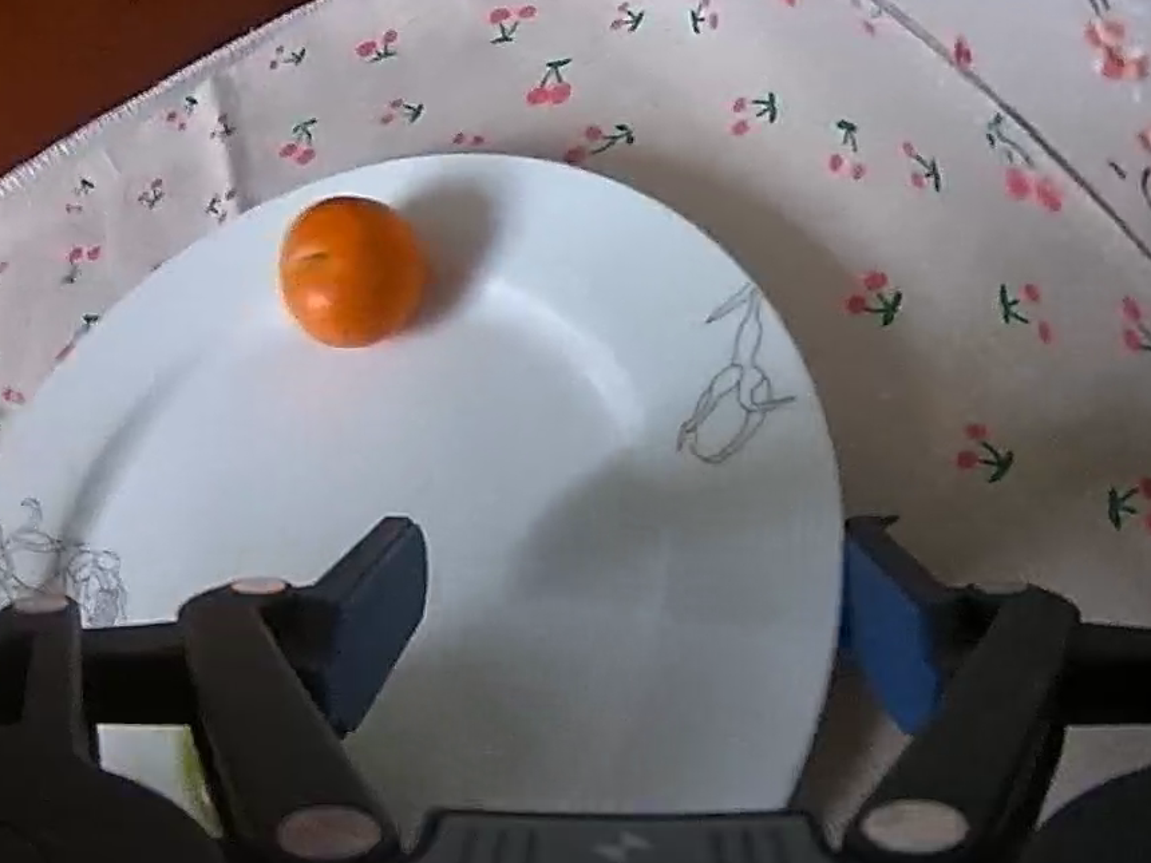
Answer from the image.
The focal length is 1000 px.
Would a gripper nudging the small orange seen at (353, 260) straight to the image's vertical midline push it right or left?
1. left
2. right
2
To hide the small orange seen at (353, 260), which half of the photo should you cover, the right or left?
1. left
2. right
1
